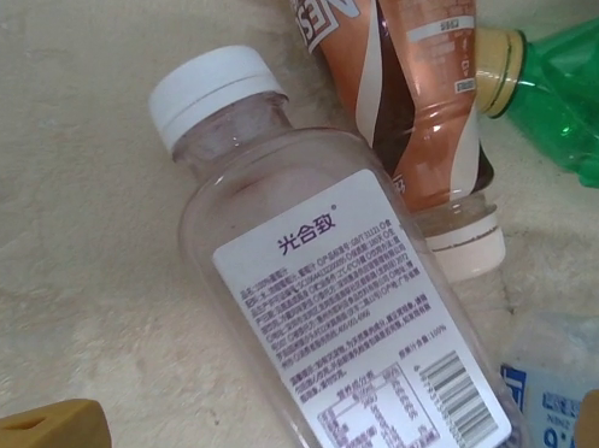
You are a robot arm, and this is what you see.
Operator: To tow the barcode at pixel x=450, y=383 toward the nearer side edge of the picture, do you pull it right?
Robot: yes
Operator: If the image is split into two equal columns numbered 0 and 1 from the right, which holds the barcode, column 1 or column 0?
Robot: column 0
